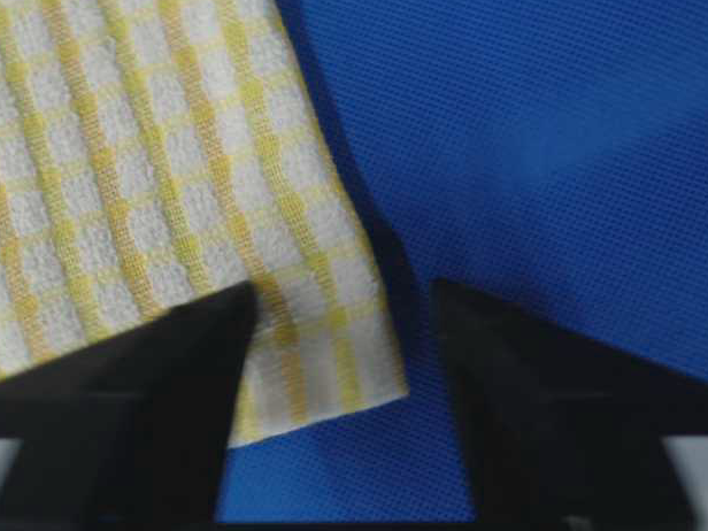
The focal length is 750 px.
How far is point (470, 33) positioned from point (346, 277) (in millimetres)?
60

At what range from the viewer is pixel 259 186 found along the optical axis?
0.157 m

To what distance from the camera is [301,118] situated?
0.520ft

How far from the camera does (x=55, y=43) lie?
0.533ft

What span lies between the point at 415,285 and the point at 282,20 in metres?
0.066

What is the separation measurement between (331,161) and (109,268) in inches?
2.05

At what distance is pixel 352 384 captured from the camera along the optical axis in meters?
0.157

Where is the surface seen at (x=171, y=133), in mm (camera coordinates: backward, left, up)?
(-161, 39, 28)

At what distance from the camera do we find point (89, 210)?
0.159 m

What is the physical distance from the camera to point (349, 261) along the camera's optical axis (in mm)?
155

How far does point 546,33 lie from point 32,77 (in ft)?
0.362

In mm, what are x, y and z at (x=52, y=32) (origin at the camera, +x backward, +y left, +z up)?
(-163, 66, 51)

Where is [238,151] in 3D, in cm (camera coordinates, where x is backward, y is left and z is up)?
(-15.8, 2.4, 2.4)

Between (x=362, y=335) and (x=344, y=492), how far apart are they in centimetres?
3.8

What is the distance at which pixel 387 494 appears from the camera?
0.165 m

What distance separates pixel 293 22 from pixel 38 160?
0.064 m

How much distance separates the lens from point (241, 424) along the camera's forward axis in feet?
0.560

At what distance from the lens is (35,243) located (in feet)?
0.518
